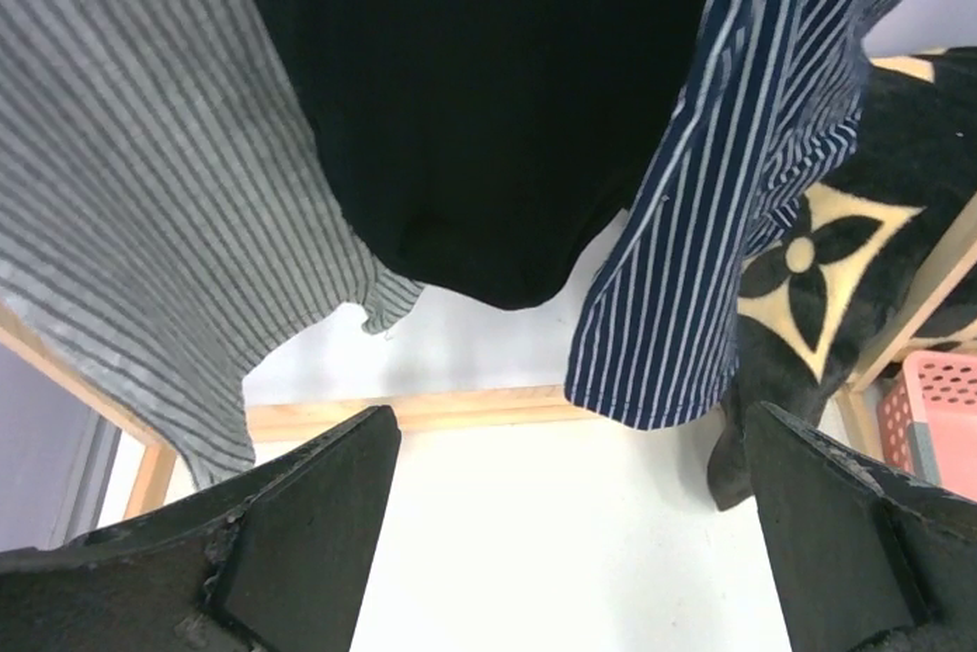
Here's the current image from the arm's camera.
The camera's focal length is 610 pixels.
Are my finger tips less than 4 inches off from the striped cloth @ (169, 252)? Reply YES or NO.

NO

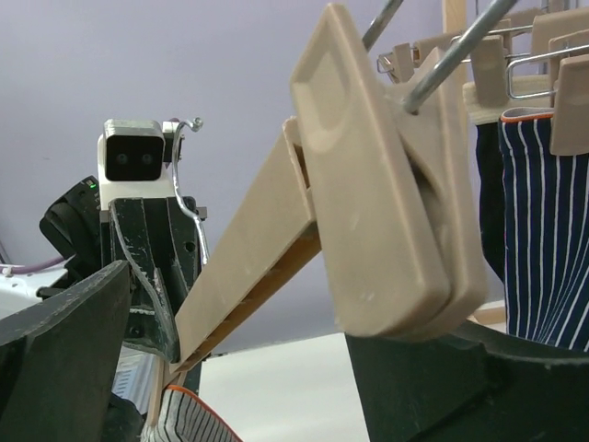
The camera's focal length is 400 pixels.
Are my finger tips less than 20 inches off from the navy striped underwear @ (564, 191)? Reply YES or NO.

YES

